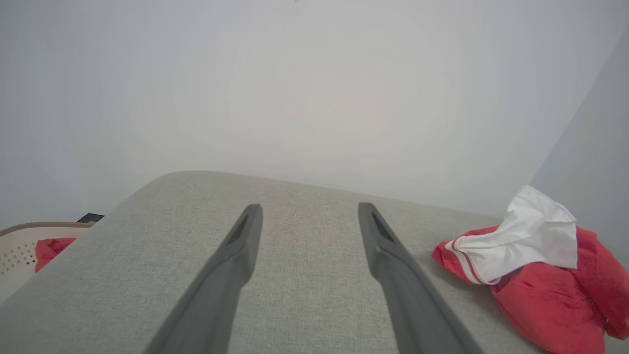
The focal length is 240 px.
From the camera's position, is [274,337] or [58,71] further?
[58,71]

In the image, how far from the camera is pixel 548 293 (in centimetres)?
23.7

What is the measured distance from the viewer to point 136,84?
545 mm

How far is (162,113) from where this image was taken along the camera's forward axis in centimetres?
58.1

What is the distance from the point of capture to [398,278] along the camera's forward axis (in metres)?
0.069

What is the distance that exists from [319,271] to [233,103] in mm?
445

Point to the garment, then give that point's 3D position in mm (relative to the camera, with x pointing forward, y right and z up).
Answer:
[540, 295], at (239, 239, -133)

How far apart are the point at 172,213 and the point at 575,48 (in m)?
0.914

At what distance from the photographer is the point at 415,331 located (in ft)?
0.183

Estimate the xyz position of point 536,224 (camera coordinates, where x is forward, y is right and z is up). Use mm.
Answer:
(255, 246, -61)

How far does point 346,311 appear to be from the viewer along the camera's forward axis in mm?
251

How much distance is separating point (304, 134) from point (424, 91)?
12.11 inches

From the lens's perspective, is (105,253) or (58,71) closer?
(105,253)

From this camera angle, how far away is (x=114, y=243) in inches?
11.49

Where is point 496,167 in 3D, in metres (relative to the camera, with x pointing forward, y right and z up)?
(0.689, 0.534, 0.004)

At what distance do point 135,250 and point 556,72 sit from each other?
36.03 inches

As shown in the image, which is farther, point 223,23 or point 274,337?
point 223,23

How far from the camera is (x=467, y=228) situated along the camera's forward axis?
0.408 meters

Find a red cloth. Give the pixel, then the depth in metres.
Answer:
(49, 248), 0.518 metres

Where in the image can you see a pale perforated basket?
[14,246]
